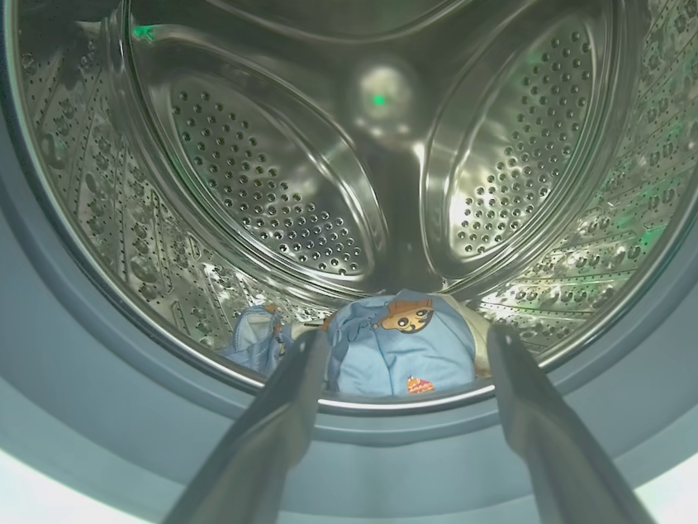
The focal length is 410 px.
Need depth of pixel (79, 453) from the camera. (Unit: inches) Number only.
6.2

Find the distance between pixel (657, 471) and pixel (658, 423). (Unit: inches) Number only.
0.8

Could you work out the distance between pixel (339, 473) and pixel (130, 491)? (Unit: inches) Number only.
3.7

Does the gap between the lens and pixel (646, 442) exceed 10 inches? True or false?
false

